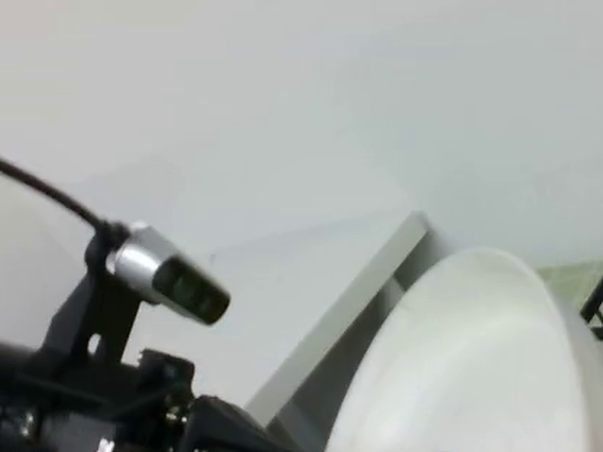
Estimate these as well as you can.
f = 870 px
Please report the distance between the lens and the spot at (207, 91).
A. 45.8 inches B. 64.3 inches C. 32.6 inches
A
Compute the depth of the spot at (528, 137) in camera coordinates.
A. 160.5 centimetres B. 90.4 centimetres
B
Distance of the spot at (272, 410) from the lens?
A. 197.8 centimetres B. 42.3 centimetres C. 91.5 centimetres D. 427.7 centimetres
C
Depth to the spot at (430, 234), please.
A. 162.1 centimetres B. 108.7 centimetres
B
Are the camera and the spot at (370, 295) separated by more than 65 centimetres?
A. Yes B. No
A
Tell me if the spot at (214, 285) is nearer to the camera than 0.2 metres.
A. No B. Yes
A
